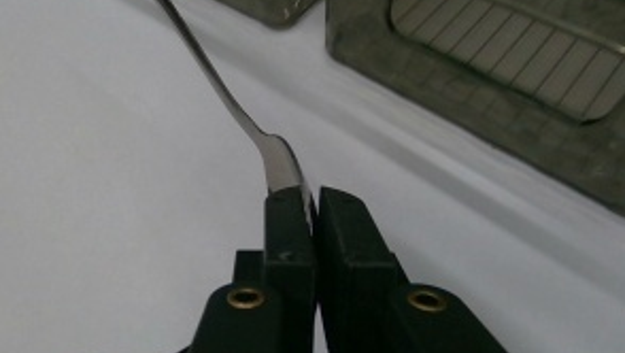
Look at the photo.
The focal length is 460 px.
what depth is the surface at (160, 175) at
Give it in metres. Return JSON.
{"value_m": 0.191}

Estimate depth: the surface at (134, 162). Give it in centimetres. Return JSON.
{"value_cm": 19.5}

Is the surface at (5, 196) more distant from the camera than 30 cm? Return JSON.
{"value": false}

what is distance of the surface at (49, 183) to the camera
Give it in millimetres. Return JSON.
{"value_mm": 190}

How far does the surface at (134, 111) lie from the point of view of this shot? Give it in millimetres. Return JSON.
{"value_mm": 210}

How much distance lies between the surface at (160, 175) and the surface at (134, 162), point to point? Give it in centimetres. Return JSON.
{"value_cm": 1.4}

